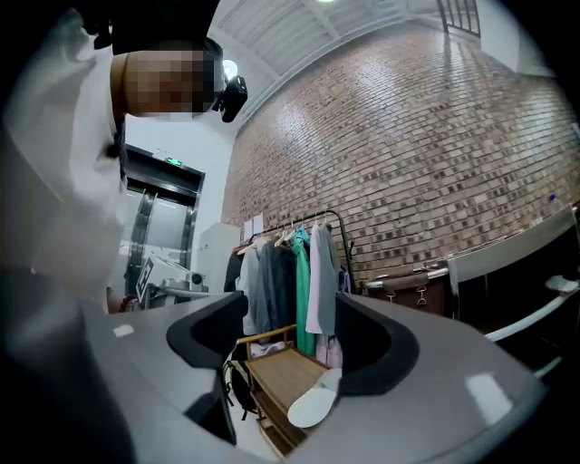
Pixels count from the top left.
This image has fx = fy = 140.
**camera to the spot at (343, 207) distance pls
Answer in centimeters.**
106 cm

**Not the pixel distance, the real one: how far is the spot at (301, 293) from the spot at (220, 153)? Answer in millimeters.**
3632 mm

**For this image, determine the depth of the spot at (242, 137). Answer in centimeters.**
294 cm

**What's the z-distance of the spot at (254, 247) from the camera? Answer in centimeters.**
110 cm

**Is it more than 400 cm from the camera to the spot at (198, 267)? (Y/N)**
N

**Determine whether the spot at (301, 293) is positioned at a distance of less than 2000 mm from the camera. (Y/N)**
Y

